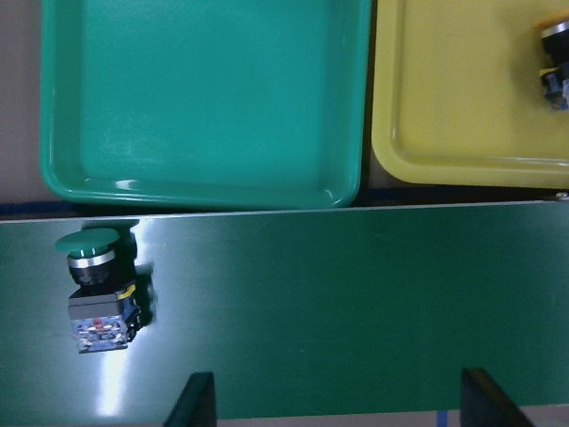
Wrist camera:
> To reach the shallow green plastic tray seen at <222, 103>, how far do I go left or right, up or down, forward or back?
Left by 3.1 inches, up by 5.3 inches, forward by 8.5 inches
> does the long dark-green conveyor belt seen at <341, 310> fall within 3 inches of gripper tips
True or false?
False
